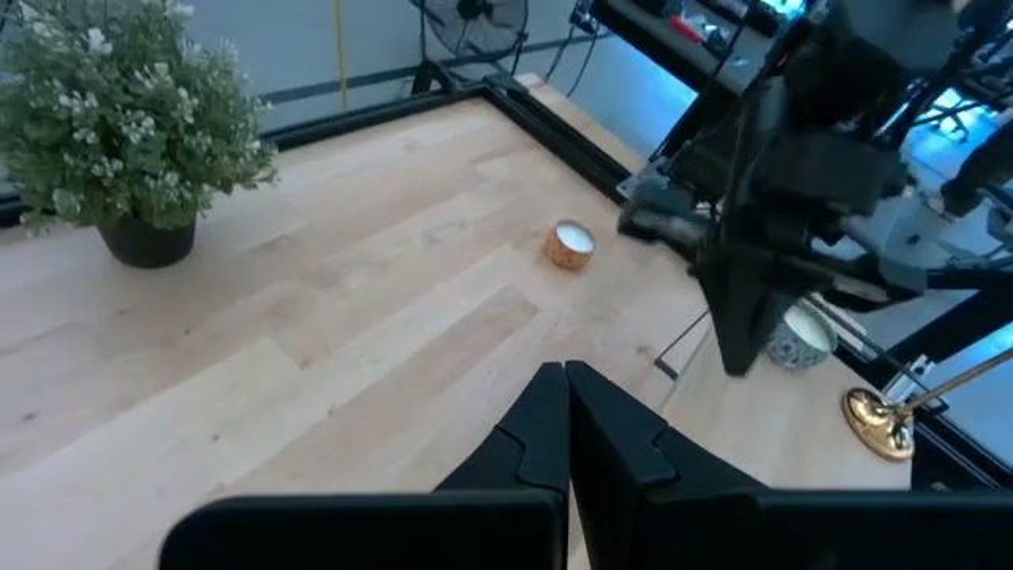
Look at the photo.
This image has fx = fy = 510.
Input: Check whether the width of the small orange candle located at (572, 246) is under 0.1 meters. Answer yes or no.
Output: yes
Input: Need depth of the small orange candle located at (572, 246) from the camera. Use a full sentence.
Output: The image puts the small orange candle located at (572, 246) at a depth of 0.643 meters.
